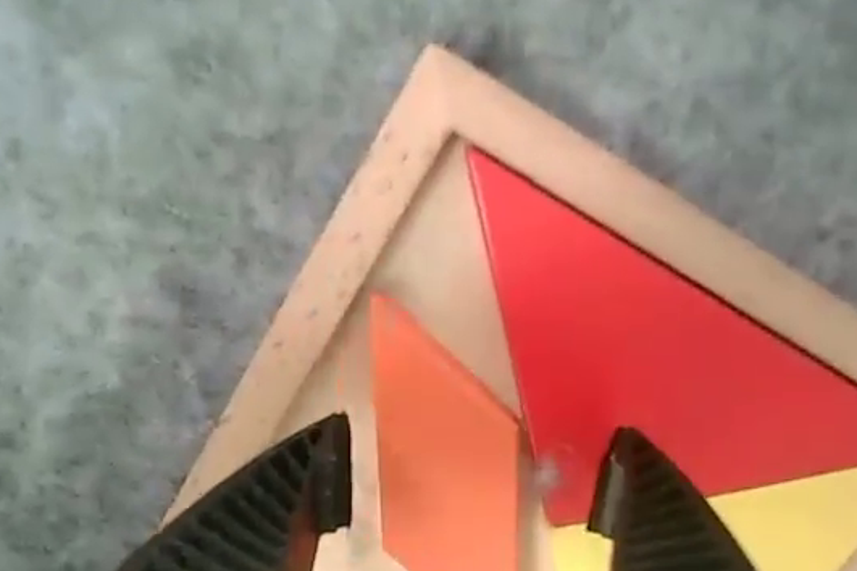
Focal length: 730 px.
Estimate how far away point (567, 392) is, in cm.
12.8
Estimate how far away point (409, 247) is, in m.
0.125
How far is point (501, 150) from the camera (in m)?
0.118
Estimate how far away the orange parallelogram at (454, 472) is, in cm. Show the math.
Actual size ≈ 2.6 cm
Endpoints: (378, 477), (518, 468)
Apparent size = √((518 - 378)² + (477 - 468)²) = 140 px
Distance = focal length · actual size / apparent size = 730 · 2.6 / 140 = 13.6 cm
